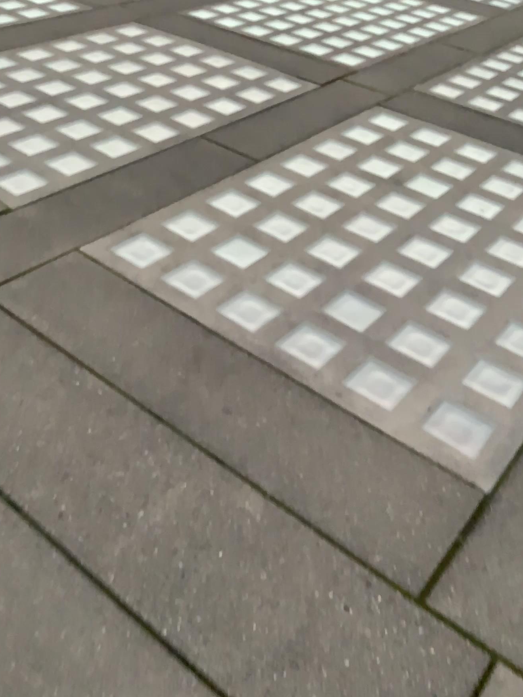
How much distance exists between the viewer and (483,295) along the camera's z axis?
96.4 inches

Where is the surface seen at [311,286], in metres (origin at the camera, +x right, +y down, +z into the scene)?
(0.19, -0.23, 2.41)

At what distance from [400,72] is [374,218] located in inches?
82.8

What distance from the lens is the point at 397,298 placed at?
2.39m

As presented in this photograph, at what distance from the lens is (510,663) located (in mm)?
1383

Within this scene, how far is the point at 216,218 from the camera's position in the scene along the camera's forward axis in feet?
9.01

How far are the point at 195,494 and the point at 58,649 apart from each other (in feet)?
1.58

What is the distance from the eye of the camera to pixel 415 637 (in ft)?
4.63

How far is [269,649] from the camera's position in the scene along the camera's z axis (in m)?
1.37

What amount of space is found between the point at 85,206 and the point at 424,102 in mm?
2392

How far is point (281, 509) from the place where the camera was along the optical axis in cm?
164

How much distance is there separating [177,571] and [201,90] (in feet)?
10.3

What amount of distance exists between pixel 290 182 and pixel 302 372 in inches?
52.9

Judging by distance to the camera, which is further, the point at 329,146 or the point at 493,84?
the point at 493,84

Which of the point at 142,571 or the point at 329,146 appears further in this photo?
the point at 329,146

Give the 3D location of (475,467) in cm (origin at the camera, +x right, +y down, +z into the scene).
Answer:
(60, 34, 179)

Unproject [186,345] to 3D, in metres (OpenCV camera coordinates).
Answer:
(-0.24, -0.01, 2.09)

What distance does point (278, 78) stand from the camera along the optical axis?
13.5 ft

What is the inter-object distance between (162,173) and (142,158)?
186 mm

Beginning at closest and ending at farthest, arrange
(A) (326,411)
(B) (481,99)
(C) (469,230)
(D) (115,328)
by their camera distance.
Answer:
(A) (326,411) < (D) (115,328) < (C) (469,230) < (B) (481,99)

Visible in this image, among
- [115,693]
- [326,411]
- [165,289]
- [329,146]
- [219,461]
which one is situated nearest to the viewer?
[115,693]

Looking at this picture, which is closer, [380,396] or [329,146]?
[380,396]

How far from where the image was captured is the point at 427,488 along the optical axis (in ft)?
5.67
